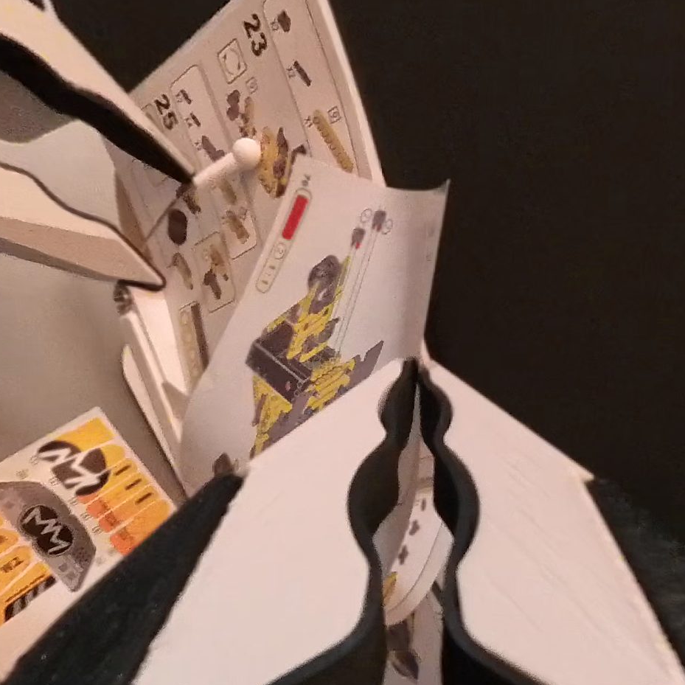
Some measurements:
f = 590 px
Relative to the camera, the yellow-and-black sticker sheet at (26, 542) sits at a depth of 15 in.
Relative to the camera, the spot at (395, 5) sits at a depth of 7 in.
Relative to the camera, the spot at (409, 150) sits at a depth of 8 in.
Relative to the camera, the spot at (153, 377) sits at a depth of 11 in.
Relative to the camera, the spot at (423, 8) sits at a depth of 7 in.
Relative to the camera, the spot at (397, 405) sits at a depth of 5 in.
